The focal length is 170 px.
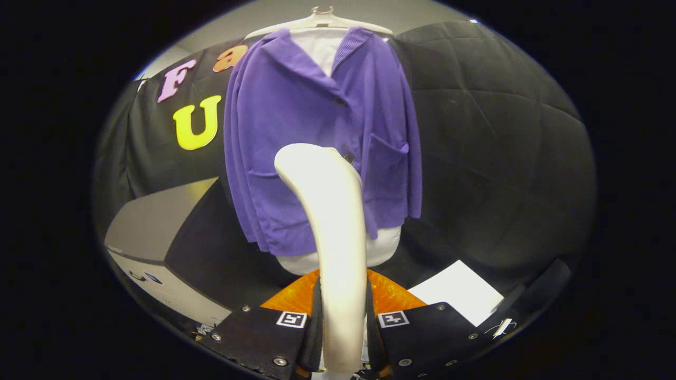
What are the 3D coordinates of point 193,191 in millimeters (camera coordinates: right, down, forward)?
(-343, -15, 289)

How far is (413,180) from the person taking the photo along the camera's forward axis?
36.9 centimetres

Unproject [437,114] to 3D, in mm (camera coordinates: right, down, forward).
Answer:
(425, -423, 609)

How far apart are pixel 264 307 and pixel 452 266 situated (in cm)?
70.9

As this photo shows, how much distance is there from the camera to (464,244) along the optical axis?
0.613 metres

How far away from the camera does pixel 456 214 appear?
0.645 m

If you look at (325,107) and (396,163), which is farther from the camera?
(396,163)

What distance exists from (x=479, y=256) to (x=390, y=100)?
2.499ft

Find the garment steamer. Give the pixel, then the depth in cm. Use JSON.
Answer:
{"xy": [331, 232], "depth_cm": 11.3}

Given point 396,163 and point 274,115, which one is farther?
point 396,163

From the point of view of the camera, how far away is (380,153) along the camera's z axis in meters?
0.298

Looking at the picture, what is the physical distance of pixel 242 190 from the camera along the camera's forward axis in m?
0.295

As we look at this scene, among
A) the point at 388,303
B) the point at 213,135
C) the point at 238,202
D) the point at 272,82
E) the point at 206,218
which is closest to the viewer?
the point at 388,303

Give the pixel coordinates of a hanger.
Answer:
(320, 21)

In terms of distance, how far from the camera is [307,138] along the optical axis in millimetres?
287

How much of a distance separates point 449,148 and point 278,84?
691 mm

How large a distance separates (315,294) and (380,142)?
0.905ft

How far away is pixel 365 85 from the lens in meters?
0.252

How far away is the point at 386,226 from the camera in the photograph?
383mm
